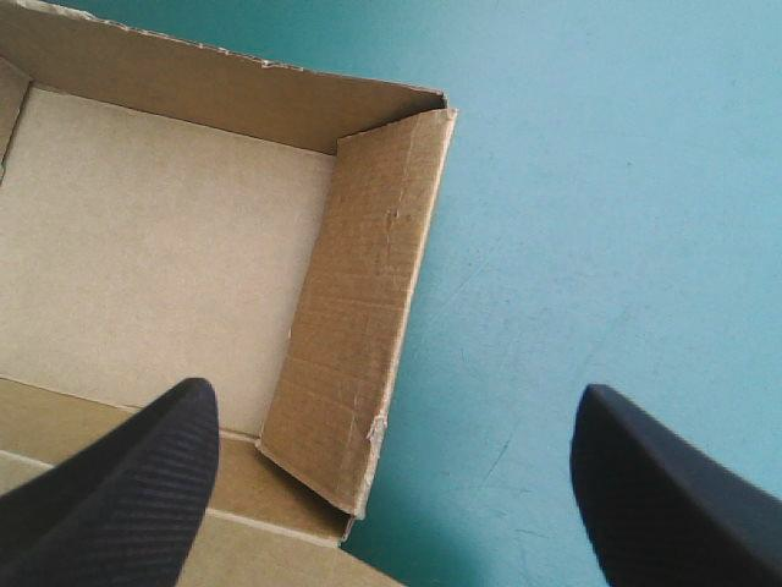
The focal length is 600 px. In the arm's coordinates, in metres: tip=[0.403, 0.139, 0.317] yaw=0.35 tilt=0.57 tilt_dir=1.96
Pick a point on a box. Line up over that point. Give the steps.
Box: at (215, 210)
Where the gripper would land: (396, 403)
Gap right in the picture ~ -0.112 m
Gap up in the picture ~ 0.111 m
Picture right, in the arm's axes = (cos(yaw), sin(yaw)) = (cos(0.35), sin(0.35)) = (0.939, 0.343)
Picture up, in the arm's axes = (-sin(yaw), cos(yaw)) = (-0.343, 0.939)
Move = gap right * picture right + gap up * picture up = -0.112 * (0.939, 0.343) + 0.111 * (-0.343, 0.939) = (-0.143, 0.066) m
Target = tip + move = (0.403, 0.139) + (-0.143, 0.066) = (0.260, 0.205) m
Length of the move = sqrt((-0.143)**2 + 0.066**2) = 0.157 m
Lined up to begin with (within 0.02 m)? 0.157 >= 0.02, so no
